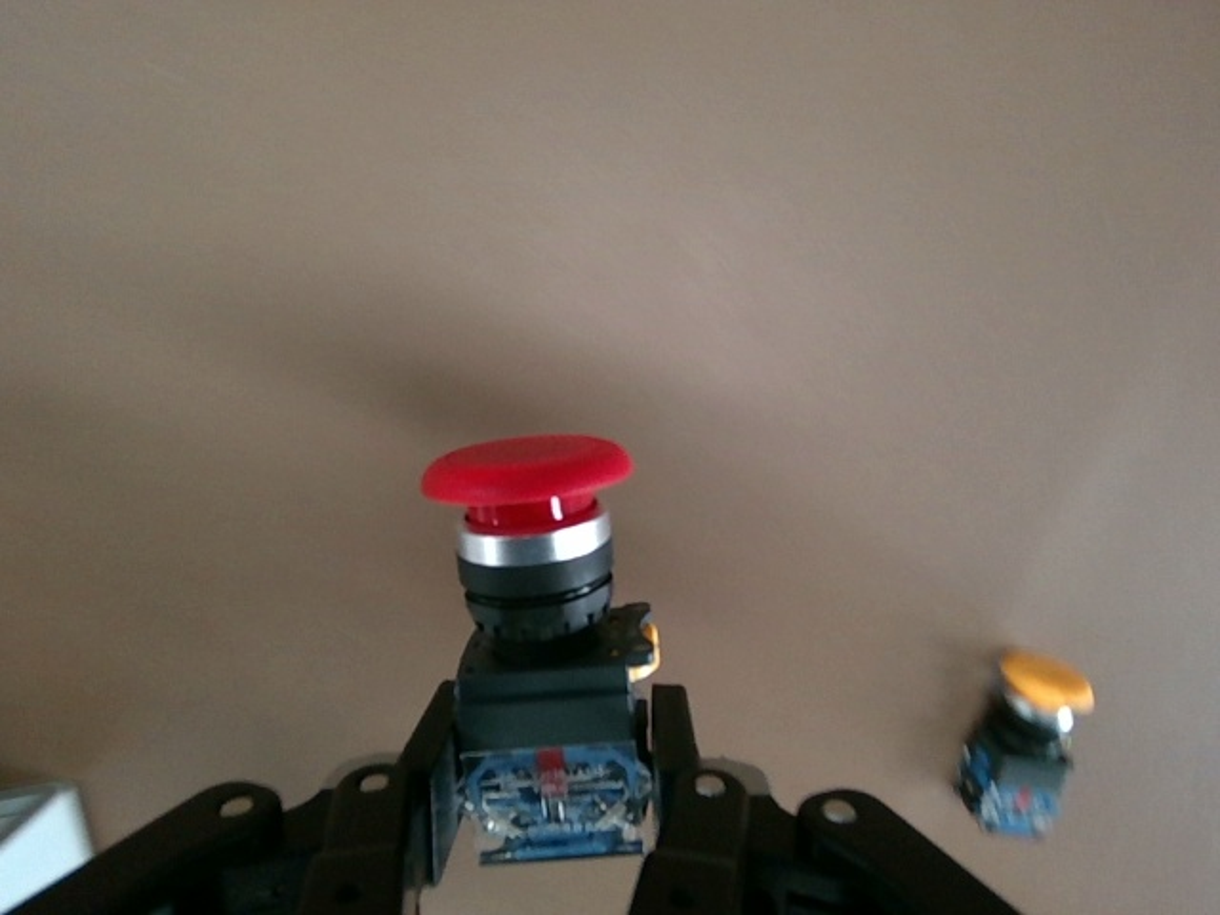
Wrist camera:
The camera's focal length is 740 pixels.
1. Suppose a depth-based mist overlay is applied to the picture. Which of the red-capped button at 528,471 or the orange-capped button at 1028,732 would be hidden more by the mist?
the orange-capped button
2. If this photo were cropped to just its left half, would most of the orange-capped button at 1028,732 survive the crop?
no
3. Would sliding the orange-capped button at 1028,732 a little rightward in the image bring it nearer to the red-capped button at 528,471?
no
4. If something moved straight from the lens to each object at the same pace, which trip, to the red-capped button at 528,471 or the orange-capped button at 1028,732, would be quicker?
the red-capped button
